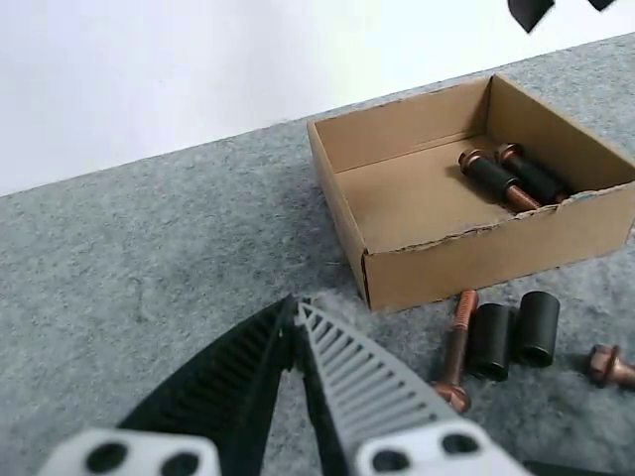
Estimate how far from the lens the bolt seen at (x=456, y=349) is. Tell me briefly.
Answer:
The depth of the bolt seen at (x=456, y=349) is 0.22 meters.
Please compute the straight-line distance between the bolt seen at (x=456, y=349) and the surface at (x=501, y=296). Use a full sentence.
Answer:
The straight-line distance between the bolt seen at (x=456, y=349) and the surface at (x=501, y=296) is 0.05 meters.
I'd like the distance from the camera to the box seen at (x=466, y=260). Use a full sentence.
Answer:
From the look of it, the box seen at (x=466, y=260) is 0.23 meters from the camera.
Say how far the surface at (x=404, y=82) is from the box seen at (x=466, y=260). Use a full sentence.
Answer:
The direct distance between the surface at (x=404, y=82) and the box seen at (x=466, y=260) works out to 0.28 meters.
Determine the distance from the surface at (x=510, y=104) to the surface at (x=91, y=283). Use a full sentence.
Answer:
The surface at (x=91, y=283) lies at a distance from the surface at (x=510, y=104) of about 0.32 meters.
